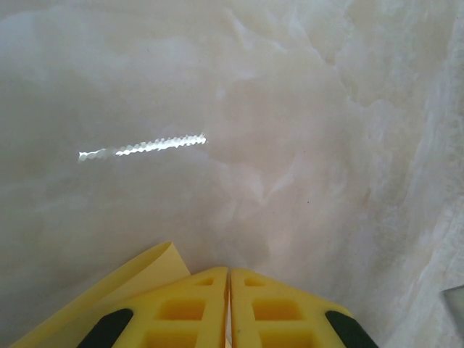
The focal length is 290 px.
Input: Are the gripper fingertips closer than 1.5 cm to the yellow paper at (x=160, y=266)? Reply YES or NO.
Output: NO
